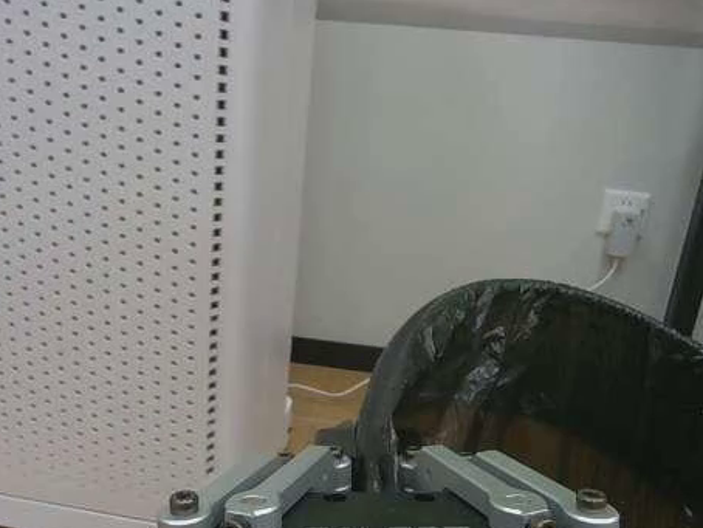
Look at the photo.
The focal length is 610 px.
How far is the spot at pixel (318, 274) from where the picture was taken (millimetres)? That's 1255mm.
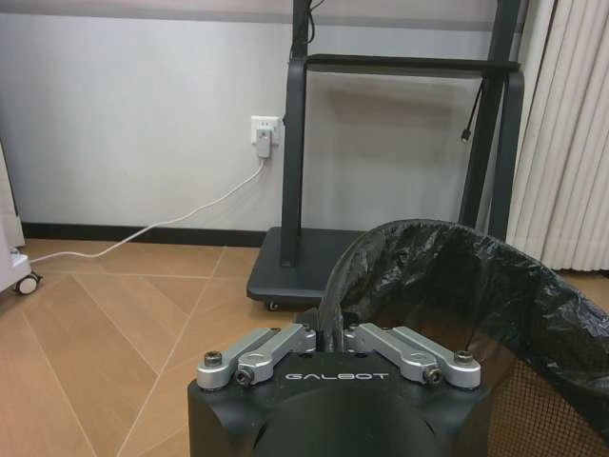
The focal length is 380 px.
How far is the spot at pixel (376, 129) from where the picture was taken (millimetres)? That's 1160mm.
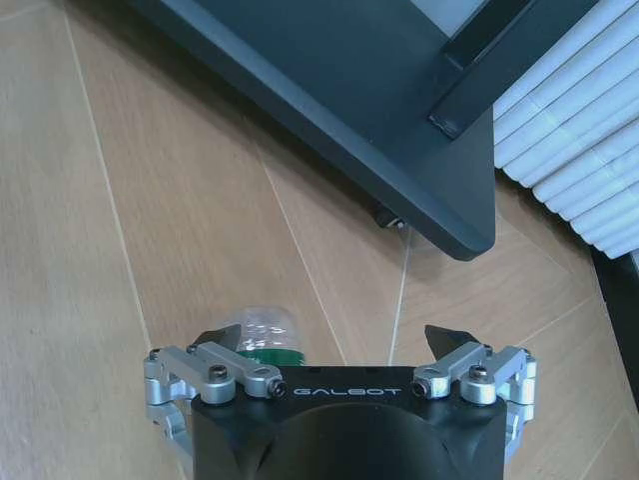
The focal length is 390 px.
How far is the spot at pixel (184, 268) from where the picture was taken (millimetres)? That's 276mm.
